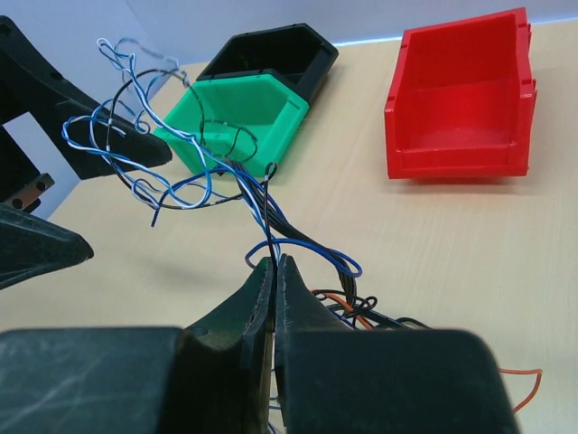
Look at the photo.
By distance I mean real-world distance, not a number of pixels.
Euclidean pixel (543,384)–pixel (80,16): 34.1 in.
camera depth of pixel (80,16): 26.2 in.
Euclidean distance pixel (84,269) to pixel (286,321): 19.8 in.
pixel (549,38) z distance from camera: 16.8 in.
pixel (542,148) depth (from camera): 13.4 in.
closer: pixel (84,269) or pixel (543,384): Pixel (543,384).
